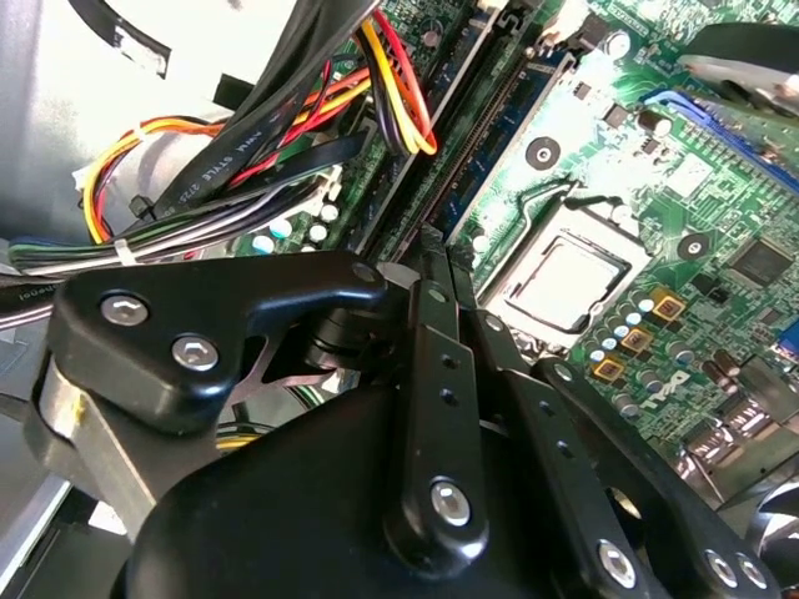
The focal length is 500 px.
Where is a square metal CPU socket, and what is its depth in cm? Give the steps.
Location: (578, 261)
Edges: (519, 330), (612, 222)
Size in pixels = sqrt((612 - 519)^2 + (330 - 222)^2) = 143 px
Physical size: about 5.5 cm
Distance from the camera = focal length * physical size / size in pixels = 500 * 5.5 / 143 = 19.2 cm
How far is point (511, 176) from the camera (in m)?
0.174
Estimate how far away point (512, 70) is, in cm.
15.2
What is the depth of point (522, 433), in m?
0.086
